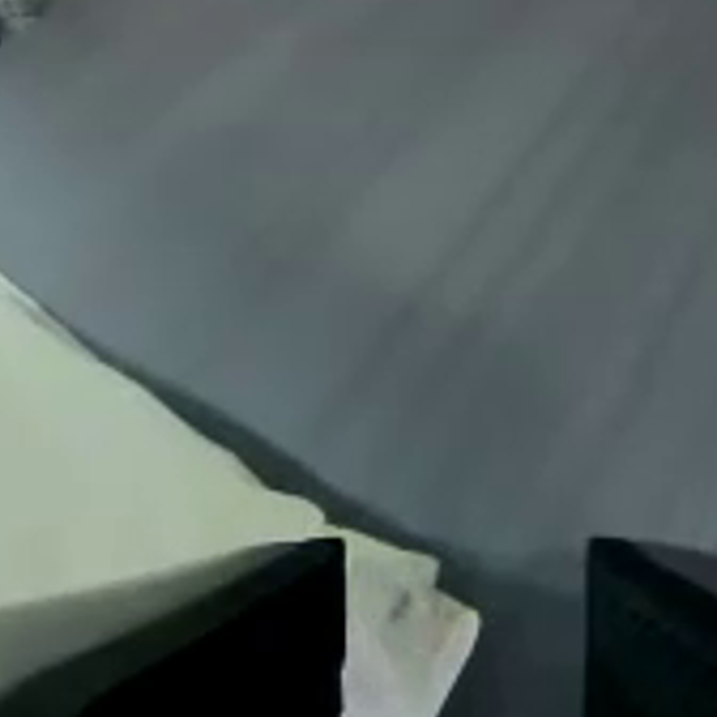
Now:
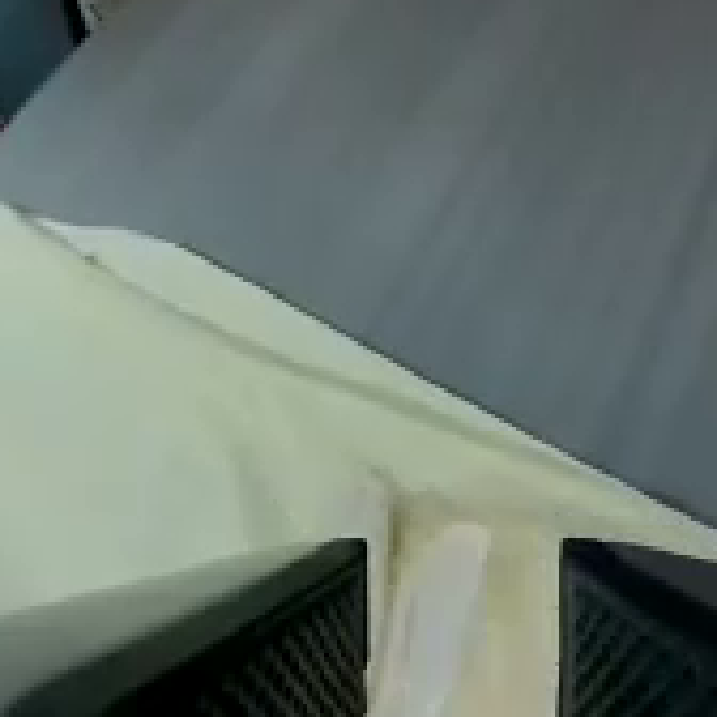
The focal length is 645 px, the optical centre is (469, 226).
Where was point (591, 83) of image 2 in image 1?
[207, 167]
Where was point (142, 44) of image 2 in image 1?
[3, 74]
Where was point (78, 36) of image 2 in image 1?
out of view
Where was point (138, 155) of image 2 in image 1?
out of view
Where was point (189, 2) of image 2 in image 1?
[53, 39]
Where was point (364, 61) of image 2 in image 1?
[98, 121]
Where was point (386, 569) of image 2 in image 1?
out of view
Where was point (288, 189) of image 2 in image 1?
out of view
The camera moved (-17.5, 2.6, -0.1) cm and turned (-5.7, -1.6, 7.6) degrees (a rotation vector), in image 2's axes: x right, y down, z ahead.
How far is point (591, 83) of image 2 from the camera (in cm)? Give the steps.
Same point in image 1: (207, 167)
Lens distortion: too large to triangulate
Depth by eye ≈ 29.1 cm
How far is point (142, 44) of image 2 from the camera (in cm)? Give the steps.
Same point in image 1: (3, 74)
Lens distortion: too large to triangulate
Depth by eye ≈ 58.8 cm
